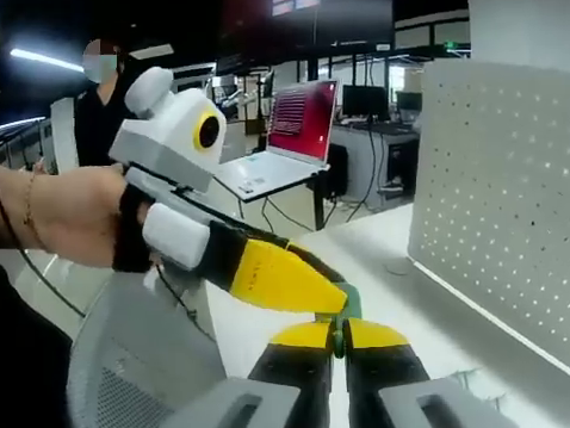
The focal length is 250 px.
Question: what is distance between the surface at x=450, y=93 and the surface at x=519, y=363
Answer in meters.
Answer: Around 0.412 m, point to point.

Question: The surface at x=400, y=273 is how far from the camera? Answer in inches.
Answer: It's 16.9 in away.

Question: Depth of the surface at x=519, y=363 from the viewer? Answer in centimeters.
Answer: That's 18.6 cm.

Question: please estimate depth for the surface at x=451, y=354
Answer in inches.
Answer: Somewhere near 9.8 in.

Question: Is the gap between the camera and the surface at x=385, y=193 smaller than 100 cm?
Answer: no

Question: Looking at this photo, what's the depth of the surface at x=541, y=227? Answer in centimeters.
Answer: Around 18.2 cm.

